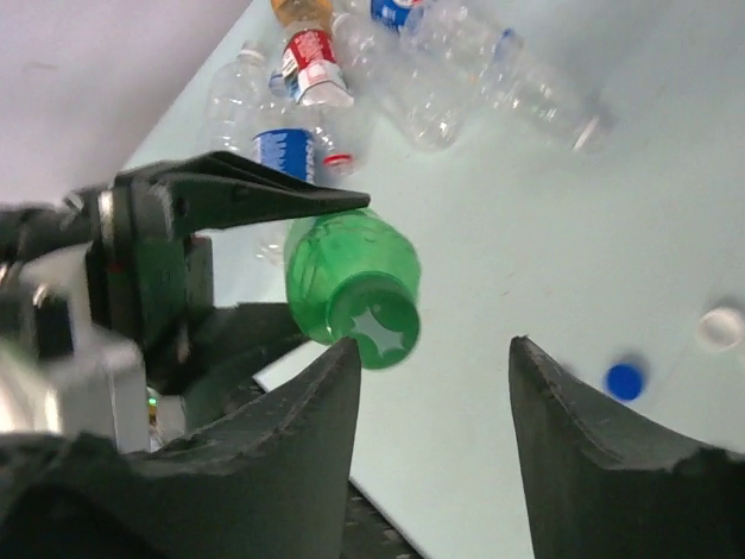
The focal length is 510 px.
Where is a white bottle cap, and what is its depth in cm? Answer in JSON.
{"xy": [723, 321], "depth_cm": 39.7}
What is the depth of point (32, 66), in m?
0.574
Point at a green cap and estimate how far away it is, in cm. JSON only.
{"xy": [370, 312], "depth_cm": 17.0}
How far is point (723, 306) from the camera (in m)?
0.405
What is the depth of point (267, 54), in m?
0.601
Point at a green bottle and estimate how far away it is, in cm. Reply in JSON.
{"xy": [352, 267], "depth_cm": 19.3}
